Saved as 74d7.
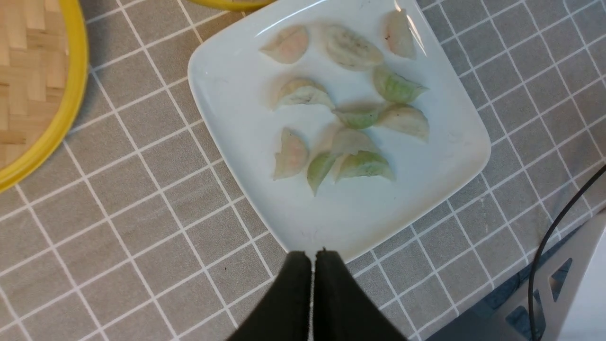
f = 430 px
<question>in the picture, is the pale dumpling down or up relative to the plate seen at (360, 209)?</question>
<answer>up</answer>
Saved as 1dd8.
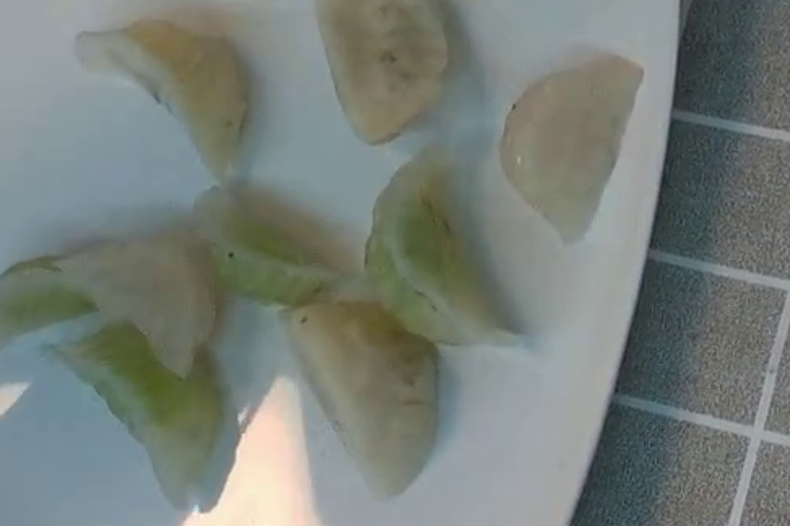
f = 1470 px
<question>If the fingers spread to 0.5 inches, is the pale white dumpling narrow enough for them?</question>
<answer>No</answer>
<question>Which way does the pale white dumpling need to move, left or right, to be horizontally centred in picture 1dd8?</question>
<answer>left</answer>
